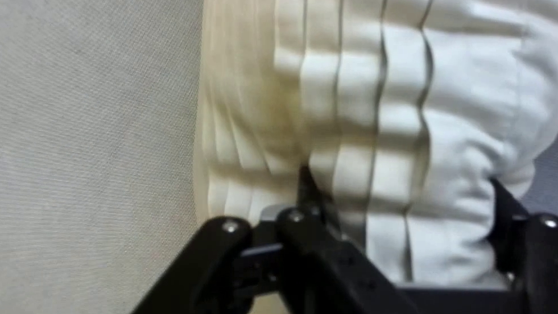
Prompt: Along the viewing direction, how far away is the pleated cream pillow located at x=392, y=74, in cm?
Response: Approx. 12.5 cm

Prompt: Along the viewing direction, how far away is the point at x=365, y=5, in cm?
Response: Approx. 12.7 cm

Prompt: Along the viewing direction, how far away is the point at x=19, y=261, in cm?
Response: Approx. 36.6 cm

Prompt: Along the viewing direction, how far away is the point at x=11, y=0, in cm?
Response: Approx. 35.6 cm

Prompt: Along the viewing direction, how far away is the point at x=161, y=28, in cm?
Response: Approx. 34.0 cm

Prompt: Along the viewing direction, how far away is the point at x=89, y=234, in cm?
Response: Approx. 35.4 cm

